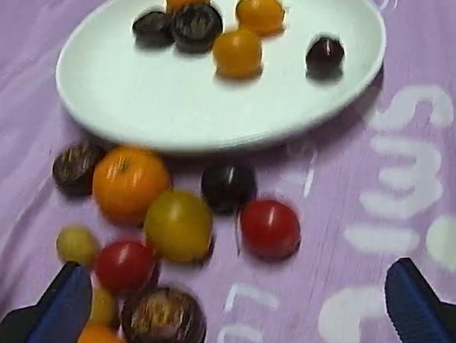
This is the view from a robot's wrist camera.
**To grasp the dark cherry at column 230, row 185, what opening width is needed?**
3.0 centimetres

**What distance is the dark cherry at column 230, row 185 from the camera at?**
22.4 centimetres

